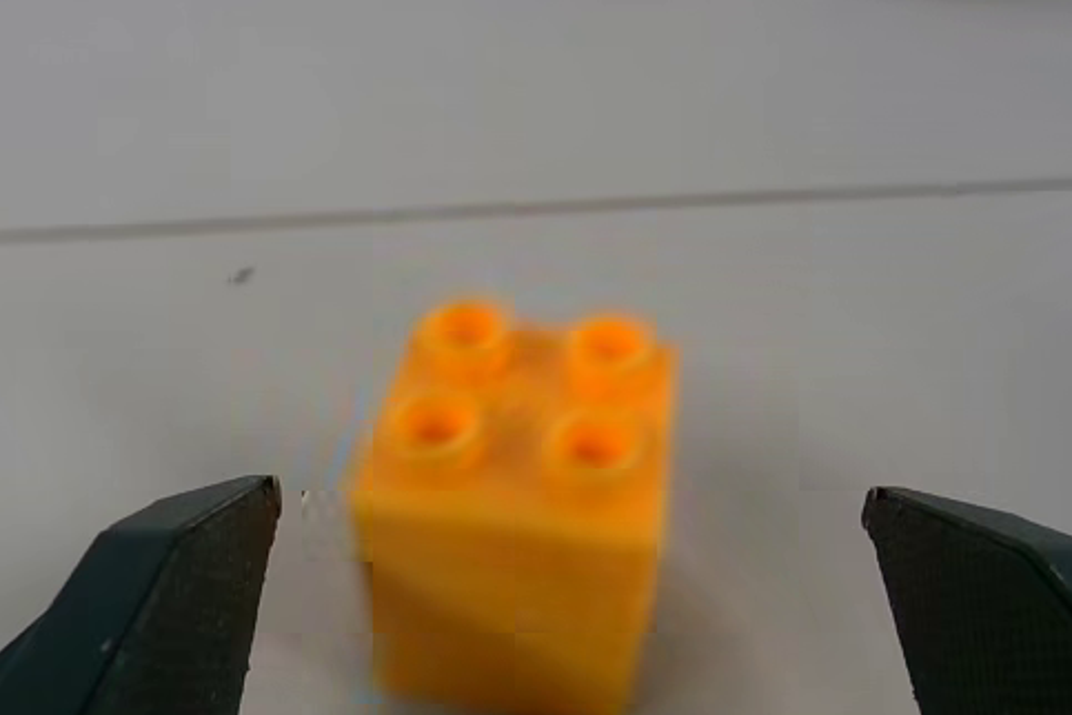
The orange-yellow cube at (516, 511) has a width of 0.033 metres.
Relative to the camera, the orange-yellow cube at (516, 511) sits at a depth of 0.091 metres.
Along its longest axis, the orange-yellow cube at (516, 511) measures 0.049 metres.
